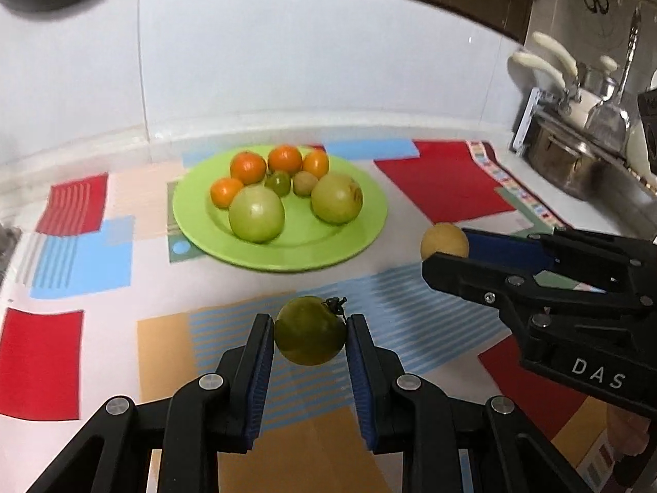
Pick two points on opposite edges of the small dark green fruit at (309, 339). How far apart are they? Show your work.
True size: about 2.8 cm
Edges: (309, 295), (309, 366)
Size in pixels = 366 - 295 = 71 px
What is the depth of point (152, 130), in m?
0.353
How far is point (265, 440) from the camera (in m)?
0.161
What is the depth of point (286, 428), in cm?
16.9
